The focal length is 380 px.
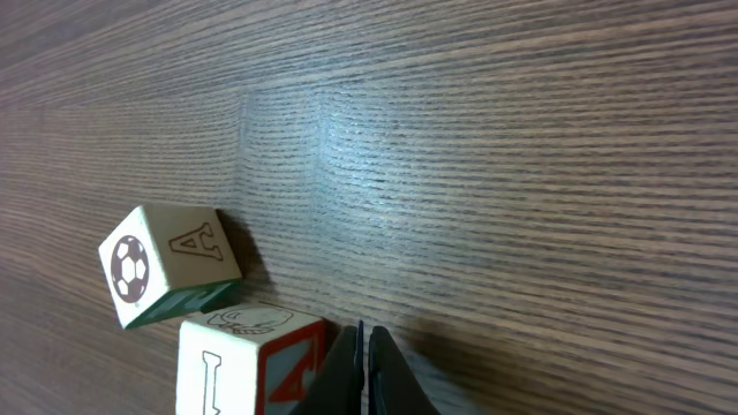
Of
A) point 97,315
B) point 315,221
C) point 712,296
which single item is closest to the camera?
point 712,296

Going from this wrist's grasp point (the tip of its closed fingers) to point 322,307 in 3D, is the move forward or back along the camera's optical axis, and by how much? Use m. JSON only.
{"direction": "forward", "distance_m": 0.025}

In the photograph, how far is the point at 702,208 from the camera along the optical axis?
0.076m

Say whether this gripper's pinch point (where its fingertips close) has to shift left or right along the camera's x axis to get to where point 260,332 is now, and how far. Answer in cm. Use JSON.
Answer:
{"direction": "left", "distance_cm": 2.8}

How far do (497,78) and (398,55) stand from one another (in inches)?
1.19

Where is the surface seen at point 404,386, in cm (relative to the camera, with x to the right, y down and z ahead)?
(0.6, 3.0, 6.3)

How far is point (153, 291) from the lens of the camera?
0.112 metres

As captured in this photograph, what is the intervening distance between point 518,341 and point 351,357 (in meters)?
0.045

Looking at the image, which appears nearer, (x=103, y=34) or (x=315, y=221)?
(x=315, y=221)

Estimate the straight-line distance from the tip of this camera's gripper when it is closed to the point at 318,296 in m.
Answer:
0.030

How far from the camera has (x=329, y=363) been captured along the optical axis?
7.1 centimetres

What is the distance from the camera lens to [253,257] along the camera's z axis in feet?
0.441

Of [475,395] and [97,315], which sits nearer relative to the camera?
[475,395]

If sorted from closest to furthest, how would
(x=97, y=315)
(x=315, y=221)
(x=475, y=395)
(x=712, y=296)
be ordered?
(x=712, y=296) < (x=475, y=395) < (x=315, y=221) < (x=97, y=315)

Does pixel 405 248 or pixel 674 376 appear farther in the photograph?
pixel 405 248

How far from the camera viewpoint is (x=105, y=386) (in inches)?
6.95

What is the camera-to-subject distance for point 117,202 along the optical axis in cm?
17.8

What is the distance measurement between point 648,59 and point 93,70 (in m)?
0.235

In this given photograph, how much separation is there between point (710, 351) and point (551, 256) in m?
0.034

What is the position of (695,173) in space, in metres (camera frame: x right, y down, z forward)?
(0.069, -0.007, 0.077)

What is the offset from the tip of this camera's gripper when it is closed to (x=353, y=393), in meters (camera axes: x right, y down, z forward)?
(-0.002, 0.000, -0.026)

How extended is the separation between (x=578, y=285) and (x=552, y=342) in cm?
1.5

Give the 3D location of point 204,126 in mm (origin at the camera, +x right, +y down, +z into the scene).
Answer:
(-65, -32, 150)

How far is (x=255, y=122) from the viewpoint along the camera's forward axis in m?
0.137

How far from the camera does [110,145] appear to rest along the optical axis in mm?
182

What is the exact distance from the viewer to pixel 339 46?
120mm

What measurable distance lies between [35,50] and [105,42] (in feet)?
0.260
